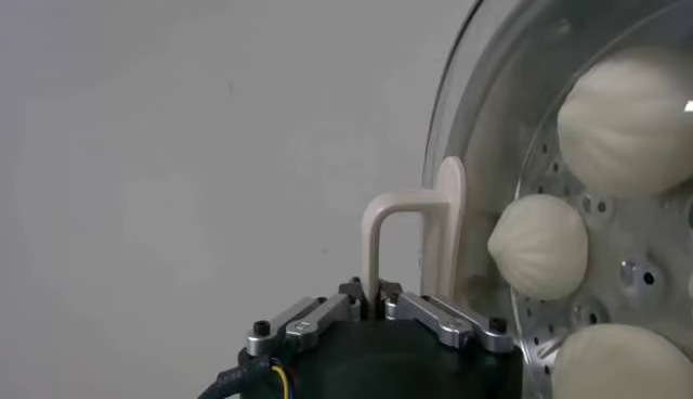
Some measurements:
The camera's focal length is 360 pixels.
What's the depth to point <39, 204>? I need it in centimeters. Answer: About 49.5 centimeters.
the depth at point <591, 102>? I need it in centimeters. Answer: It's roughly 18.0 centimeters from the lens.
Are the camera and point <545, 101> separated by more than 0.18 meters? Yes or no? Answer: Yes.
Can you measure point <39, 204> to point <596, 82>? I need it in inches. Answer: Close to 25.5 inches.
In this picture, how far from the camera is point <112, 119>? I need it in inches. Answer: Estimated at 19.1 inches.
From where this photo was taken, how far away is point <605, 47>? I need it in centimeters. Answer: 21.9 centimeters, roughly.
